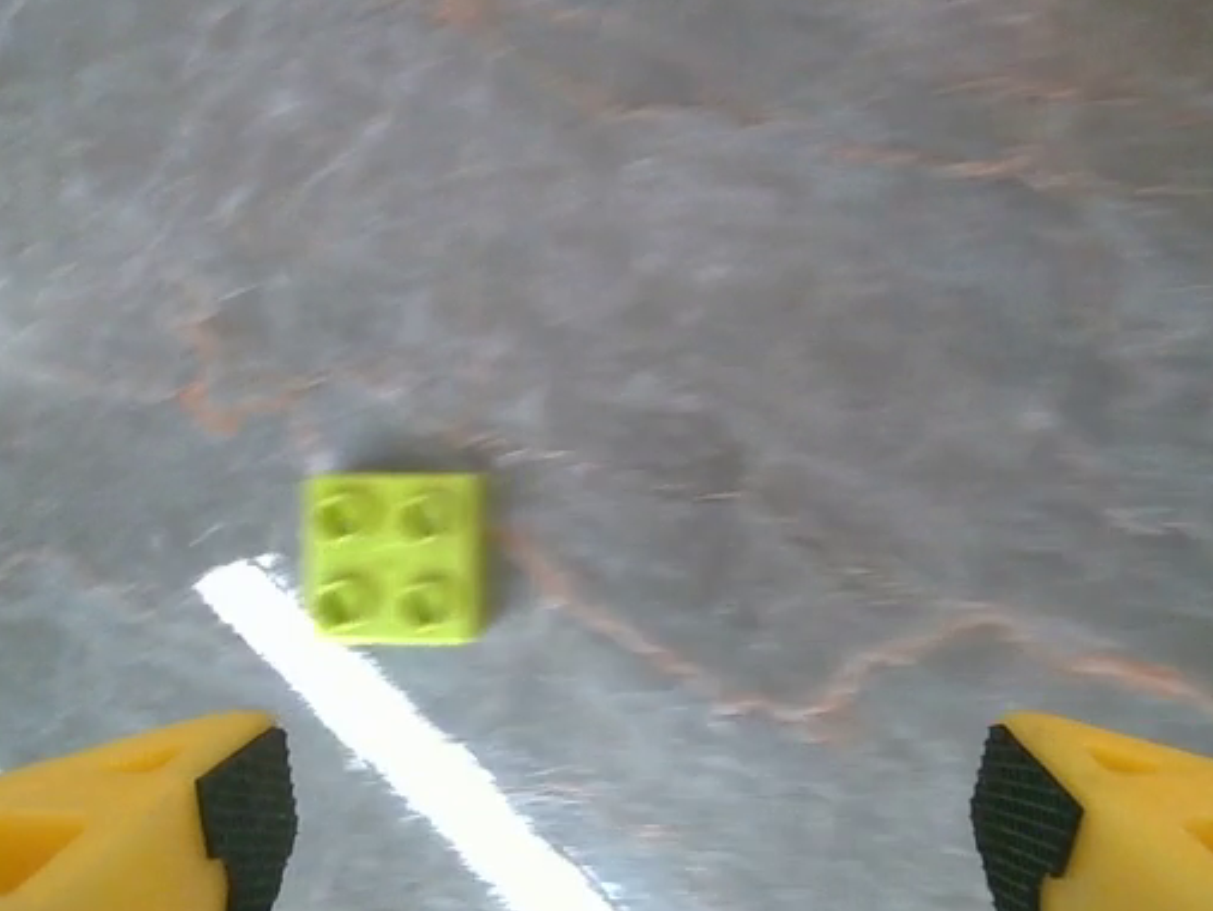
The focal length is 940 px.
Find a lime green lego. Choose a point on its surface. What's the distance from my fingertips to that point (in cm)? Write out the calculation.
Where the fingertips would meet: at (634, 757), depth ~ 9.3 cm
Lime green lego: at (389, 538), depth ~ 17.5 cm
Forward = object depth - fingertip depth = 17.5 - 9.3 = 8.2 cm
Right of the fingertips ~ -4.5 cm
Down from the fingertips ~ -1.0 cm
Distance = sqrt(forward**2 + right**2 + down**2) = sqrt(8.2**2 + (-4.5)**2 + (-1.0)**2) = 9.4 cm
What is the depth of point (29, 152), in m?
0.20
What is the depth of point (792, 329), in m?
0.19
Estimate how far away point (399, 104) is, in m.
0.20
